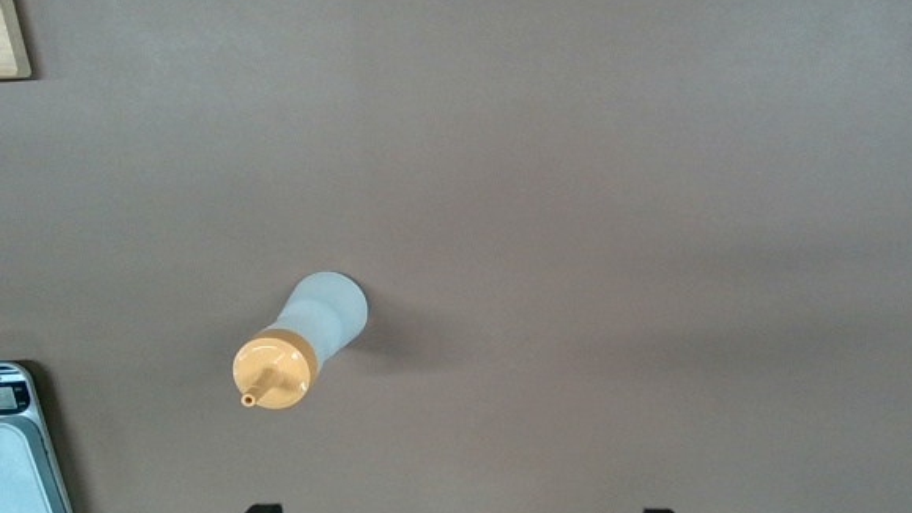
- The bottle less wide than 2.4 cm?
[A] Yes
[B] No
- B
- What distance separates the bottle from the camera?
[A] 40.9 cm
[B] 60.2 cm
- A
